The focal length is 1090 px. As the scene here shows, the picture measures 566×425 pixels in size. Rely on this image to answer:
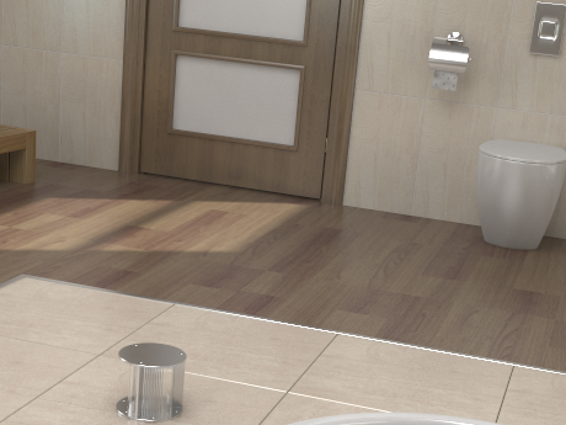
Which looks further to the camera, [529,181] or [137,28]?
[137,28]

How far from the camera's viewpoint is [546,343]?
316 cm

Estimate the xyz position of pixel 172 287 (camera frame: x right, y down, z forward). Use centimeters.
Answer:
(-34, 23, 337)

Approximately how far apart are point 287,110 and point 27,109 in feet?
4.10

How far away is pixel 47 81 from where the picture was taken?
5104 mm

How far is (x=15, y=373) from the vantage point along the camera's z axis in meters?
2.58

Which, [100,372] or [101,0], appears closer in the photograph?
[100,372]

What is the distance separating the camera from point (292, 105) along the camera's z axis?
4.81 metres

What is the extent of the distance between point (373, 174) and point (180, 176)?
904 millimetres

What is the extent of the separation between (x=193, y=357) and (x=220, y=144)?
224 centimetres

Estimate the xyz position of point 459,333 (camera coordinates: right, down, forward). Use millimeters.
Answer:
(519, 354, 3178)

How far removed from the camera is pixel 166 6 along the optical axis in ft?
16.0

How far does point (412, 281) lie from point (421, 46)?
1.28 meters

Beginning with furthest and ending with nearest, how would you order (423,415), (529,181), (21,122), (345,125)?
(21,122)
(345,125)
(529,181)
(423,415)

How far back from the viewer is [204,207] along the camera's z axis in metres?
4.50

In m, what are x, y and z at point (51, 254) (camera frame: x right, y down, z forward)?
(-0.76, 0.14, 3.62)

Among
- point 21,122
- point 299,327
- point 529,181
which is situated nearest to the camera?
point 299,327

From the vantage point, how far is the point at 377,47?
4.62 meters

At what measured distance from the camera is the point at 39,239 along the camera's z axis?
379 cm

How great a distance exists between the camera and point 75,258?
360cm

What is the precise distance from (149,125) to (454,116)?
1.39 m

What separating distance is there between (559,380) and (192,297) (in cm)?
111

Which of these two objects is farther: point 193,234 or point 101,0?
point 101,0
